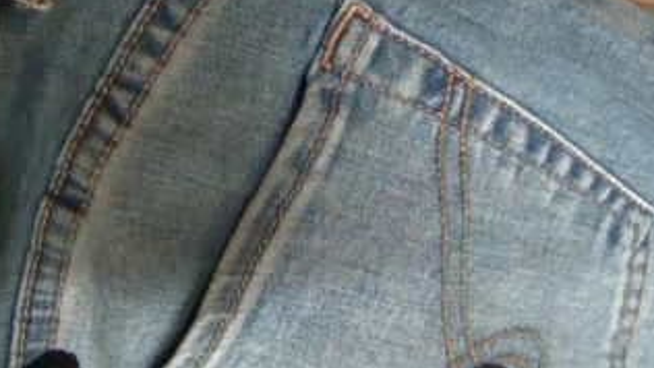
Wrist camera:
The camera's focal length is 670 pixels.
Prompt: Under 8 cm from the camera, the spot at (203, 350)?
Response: No.

